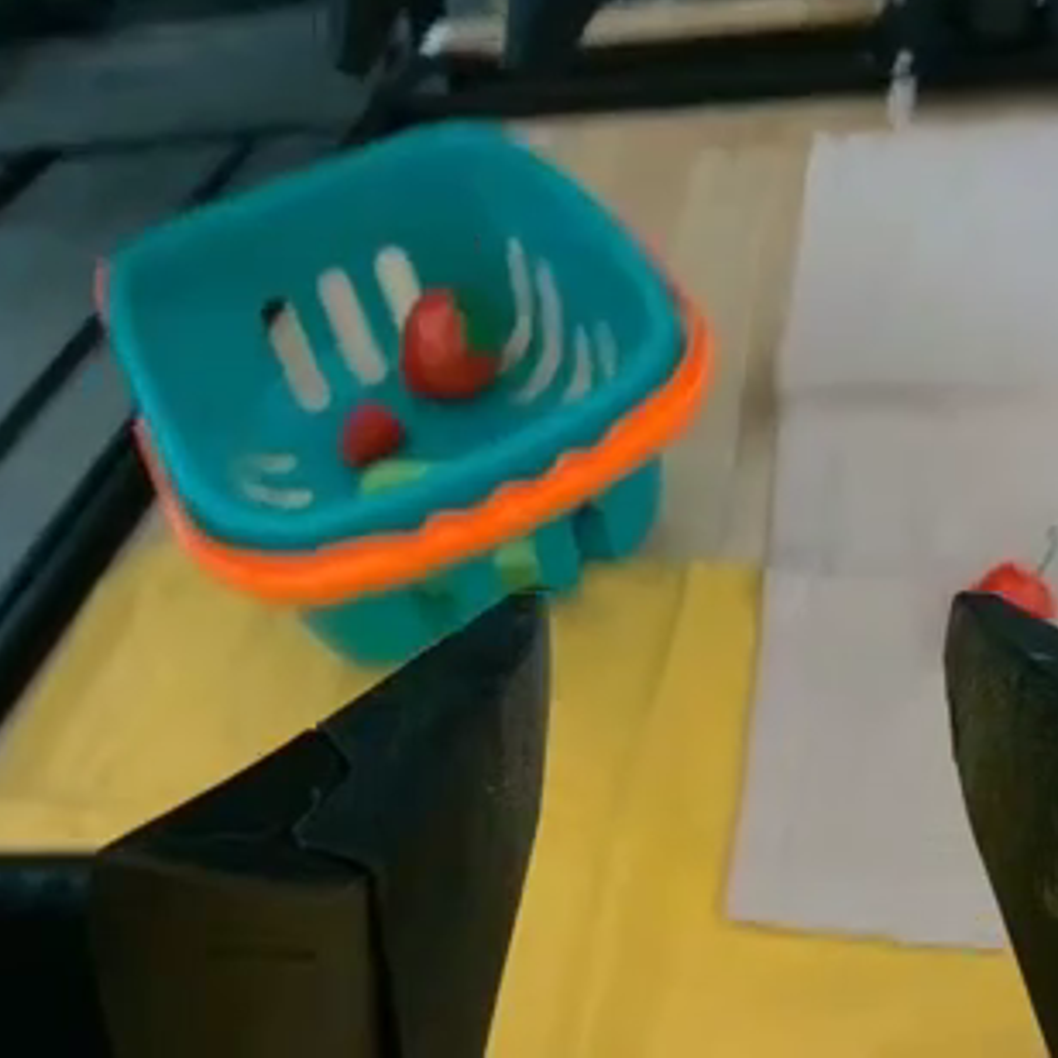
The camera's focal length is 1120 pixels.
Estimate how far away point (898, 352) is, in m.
0.449
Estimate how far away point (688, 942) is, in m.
0.282
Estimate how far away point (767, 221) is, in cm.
54.5
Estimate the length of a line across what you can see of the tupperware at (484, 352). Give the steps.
Real span ≈ 15.8 cm
Opposite edges: (160, 493), (664, 274)
Span in the image = √((664 - 160)² + (493 - 274)²) = 550 px
